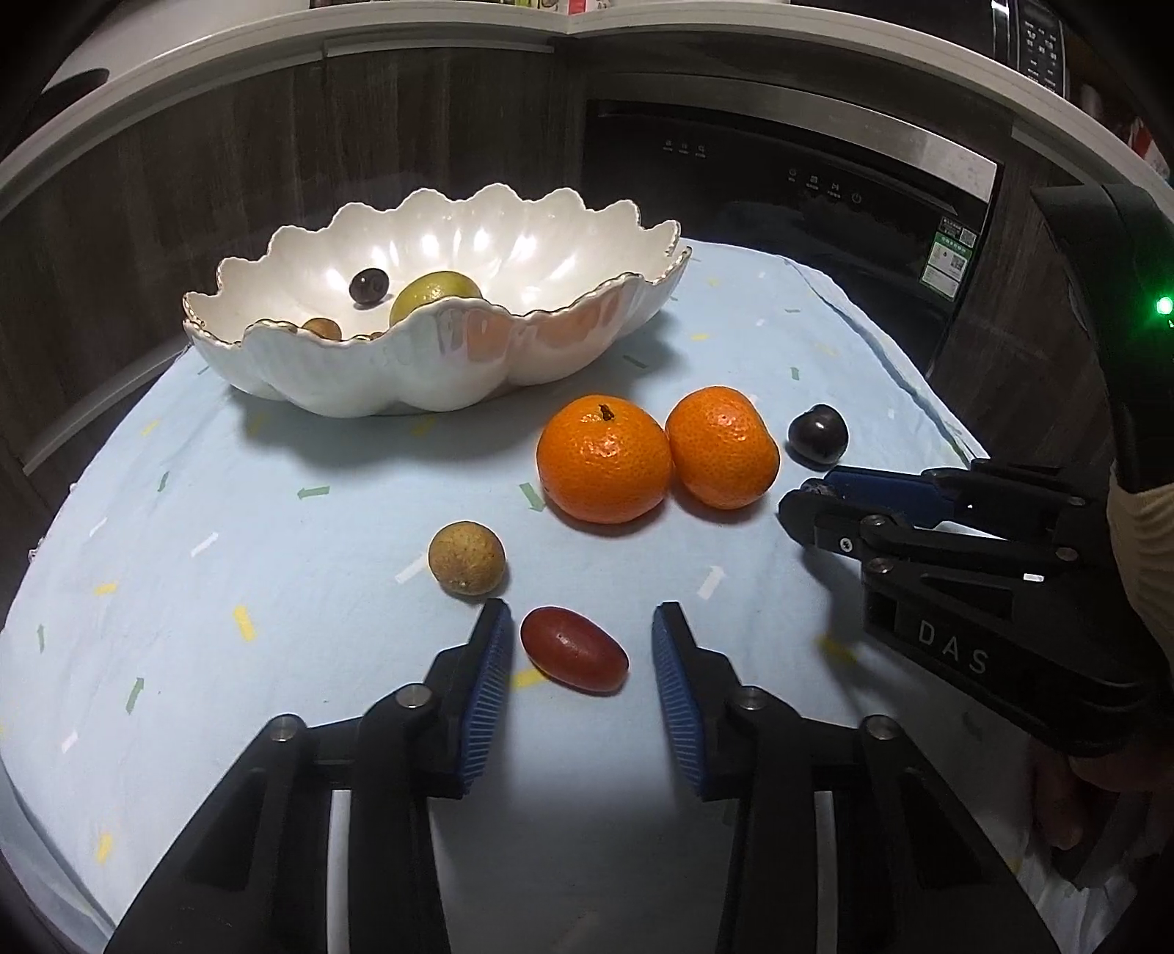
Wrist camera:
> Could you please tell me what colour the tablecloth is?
The tablecloth is light blue with small coloured marks.
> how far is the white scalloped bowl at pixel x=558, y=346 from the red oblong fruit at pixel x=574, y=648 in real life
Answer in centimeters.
10.6 centimetres.
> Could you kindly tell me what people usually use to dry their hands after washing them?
A towel
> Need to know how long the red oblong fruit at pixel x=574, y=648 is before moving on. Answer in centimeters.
3.2 centimetres.
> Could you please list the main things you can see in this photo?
Fruit, a scalloped bowl, a tablecloth and grippers
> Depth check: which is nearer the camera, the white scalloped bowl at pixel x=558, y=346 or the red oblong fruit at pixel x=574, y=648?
The red oblong fruit.
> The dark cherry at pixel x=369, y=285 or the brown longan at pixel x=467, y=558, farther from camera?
The dark cherry.
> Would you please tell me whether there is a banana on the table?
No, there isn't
